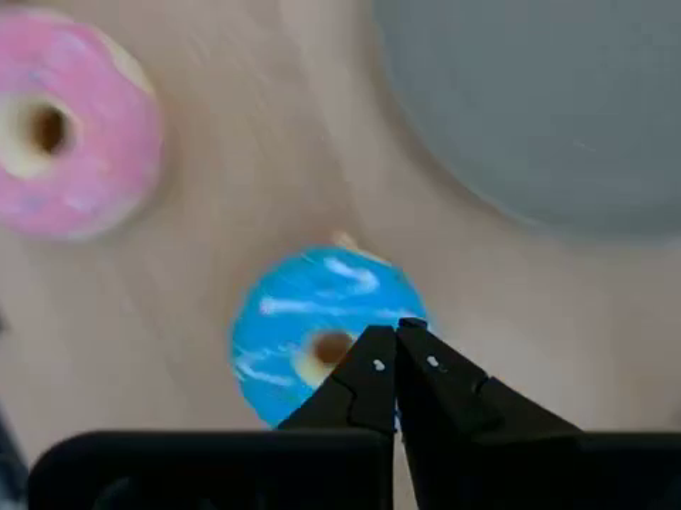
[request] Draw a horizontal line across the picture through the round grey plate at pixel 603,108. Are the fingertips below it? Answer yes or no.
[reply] yes
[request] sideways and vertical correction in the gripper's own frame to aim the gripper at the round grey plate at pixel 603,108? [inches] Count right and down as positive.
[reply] [+3.5, -1.9]
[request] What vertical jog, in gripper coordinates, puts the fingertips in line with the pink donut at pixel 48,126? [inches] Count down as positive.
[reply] -1.6
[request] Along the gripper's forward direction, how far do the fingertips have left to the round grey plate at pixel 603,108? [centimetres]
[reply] 9.3
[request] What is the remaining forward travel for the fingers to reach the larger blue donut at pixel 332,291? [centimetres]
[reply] 6.5
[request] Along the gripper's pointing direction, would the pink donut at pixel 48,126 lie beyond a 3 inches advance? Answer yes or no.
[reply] yes
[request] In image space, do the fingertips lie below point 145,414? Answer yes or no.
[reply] no
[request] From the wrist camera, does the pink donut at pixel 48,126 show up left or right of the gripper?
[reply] left
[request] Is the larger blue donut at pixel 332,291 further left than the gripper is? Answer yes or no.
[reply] yes
